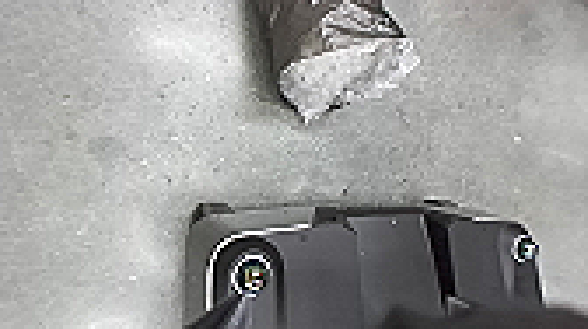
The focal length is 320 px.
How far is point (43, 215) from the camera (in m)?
0.597
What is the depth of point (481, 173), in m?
1.023
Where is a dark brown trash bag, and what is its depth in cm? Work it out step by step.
Pixel: (323, 33)
Edge pixels: (275, 64), (394, 22)
Size in the image = √((394 − 275)² + (64 − 22)²) = 126 px
True size ≈ 23.5 cm
Distance from the camera = focal length × true size / size in the image = 320 × 23.5 / 126 = 59.7 cm
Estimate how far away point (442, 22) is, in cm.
98.6
